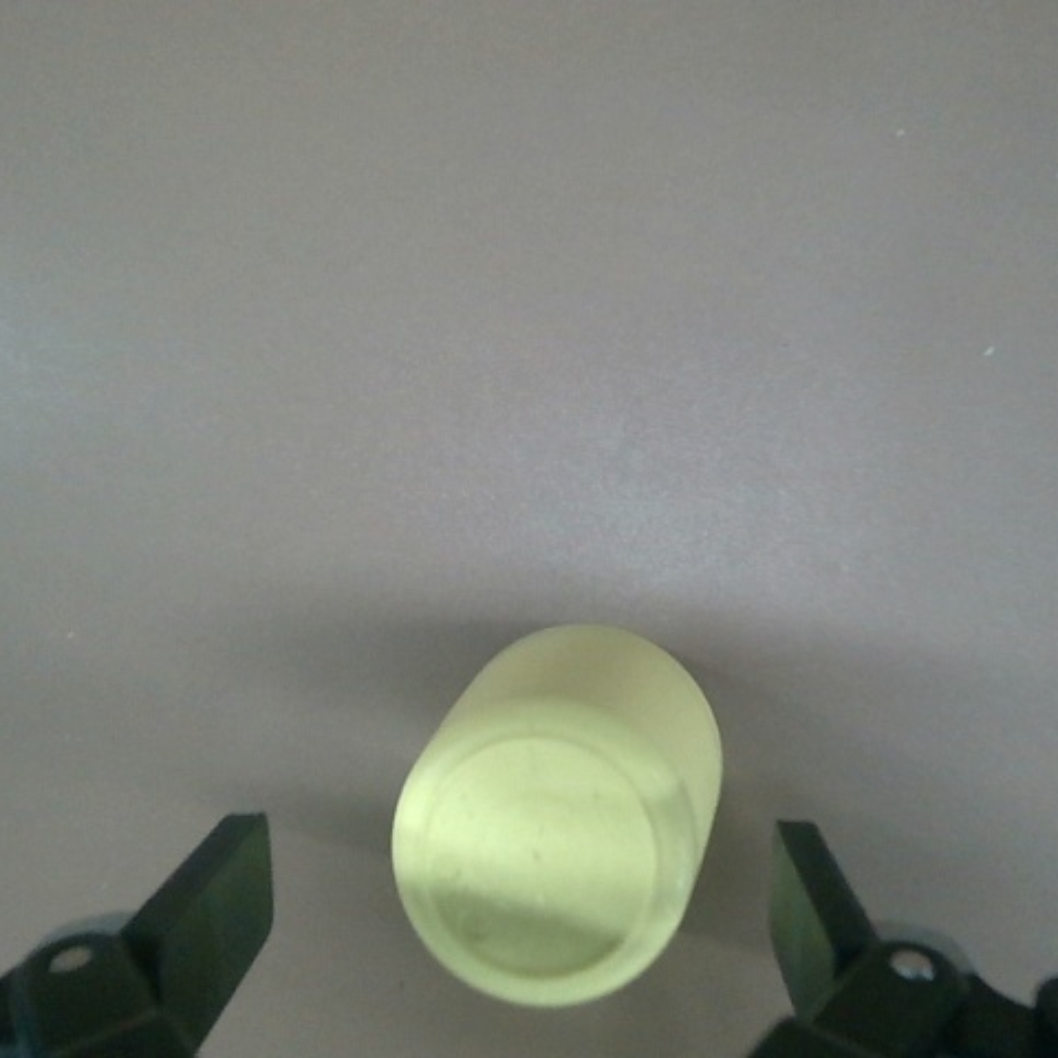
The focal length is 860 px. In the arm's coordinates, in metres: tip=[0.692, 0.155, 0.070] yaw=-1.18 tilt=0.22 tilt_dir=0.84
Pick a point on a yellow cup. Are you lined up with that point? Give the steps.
Yellow cup: pixel (552, 816)
Where the gripper would land: (529, 842)
Gap right in the image ≈ 0.007 m
Gap up in the image ≈ 0.008 m
Image right, in the arm's axes = (cos(yaw), sin(yaw)) = (cos(-1.18), sin(-1.18)) = (0.381, -0.925)
Image up, in the arm's axes = (-sin(yaw), cos(yaw)) = (0.925, 0.381)
Move = gap right · image right + gap up · image up = 0.007 · (0.381, -0.925) + 0.008 · (0.925, 0.381) = (0.010, -0.003) m
New position = tip + move = (0.692, 0.155) + (0.010, -0.003) = (0.702, 0.152) m
Length of the move = √(0.010² + (-0.003)²) = 0.010 m
Lined up (within 0.02 m)? 0.010 < 0.02, so yes
